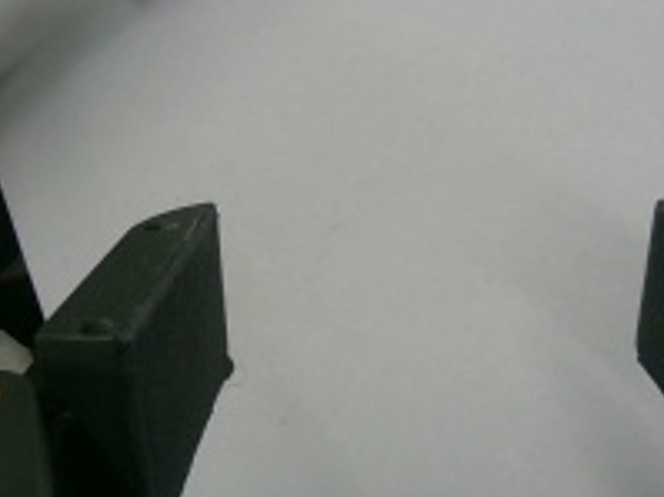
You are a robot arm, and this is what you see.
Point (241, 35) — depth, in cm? 31.6cm.
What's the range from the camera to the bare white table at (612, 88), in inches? 7.6in.
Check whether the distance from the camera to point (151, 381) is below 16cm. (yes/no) Yes.
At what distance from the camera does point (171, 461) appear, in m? 0.083m.
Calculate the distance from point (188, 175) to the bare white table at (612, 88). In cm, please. 15.8cm.
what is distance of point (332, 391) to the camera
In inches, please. 7.5in.
